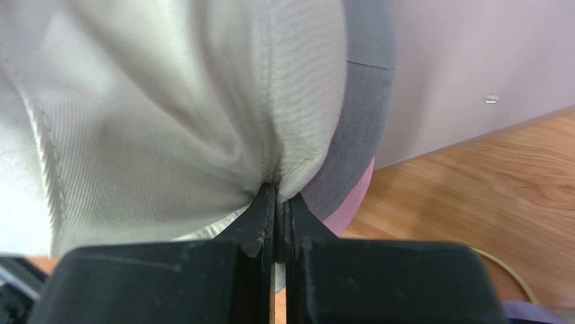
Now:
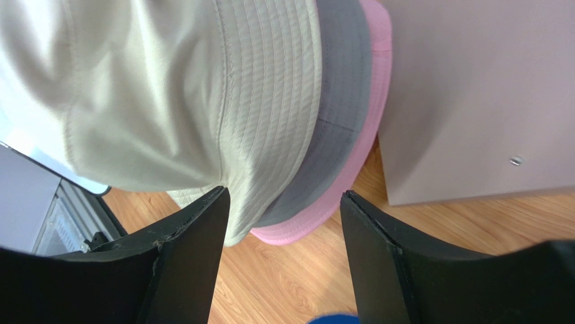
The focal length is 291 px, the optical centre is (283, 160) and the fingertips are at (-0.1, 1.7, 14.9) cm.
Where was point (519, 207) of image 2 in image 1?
[497, 146]
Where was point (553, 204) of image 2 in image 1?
[526, 136]
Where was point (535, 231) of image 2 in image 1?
[513, 166]
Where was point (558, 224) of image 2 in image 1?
[532, 155]
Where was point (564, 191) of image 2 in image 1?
[533, 122]
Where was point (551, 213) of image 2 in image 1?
[525, 145]
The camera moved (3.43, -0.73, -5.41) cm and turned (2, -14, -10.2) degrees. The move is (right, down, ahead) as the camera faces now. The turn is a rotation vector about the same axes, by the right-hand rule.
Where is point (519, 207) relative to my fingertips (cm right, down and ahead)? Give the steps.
In image 1: (497, 146)
Lens distortion: small
With the camera's turn undone = (497, 146) rotated by (-2, 14, 10.2) degrees = (632, 209)
Disparity in x = 632 - 519 = 113 px
Pixels from centre = 632 - 283 = 349 px
Depth = (focal length * move right - pixels from centre * move ahead) / disparity = (291 * 3.43 - 349 * (-5.41)) / 113 = (998.13 - (-1888.09)) / 113 = 2886.22 / 113 = 25.5 cm
Right of the camera ≈ 21.0 cm
Down from the camera ≈ 4.2 cm
Offset = (right, down, depth) - fingertips = (21.0, 4.2, 25.5) - (-0.1, 1.7, 14.9) = (21.1, 2.5, 10.6) cm
Between the fingers? no
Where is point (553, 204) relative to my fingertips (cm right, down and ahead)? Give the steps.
In image 1: (526, 136)
Lens distortion: small
With the camera's turn undone = (526, 136) rotated by (-2, 14, 10.2) degrees = (681, 205)
Disparity in x = 681 - 553 = 128 px
Pixels from centre = 681 - 283 = 398 px
Depth = (focal length * move right - pixels from centre * move ahead) / disparity = (291 * 3.43 - 398 * (-5.41)) / 128 = (998.13 - (-2153.18)) / 128 = 3151.31 / 128 = 24.6 cm
Right of the camera ≈ 23.1 cm
Down from the camera ≈ 3.7 cm
Offset = (right, down, depth) - fingertips = (23.1, 3.7, 24.6) - (-0.1, 1.7, 14.9) = (23.2, 2.0, 9.7) cm
Between the fingers? no
